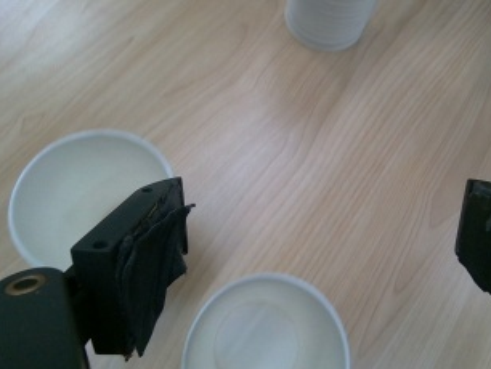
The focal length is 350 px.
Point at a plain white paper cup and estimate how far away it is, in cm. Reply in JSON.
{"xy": [326, 23], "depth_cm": 27.7}
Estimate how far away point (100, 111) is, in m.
0.258
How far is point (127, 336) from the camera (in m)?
0.069
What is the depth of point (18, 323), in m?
0.054
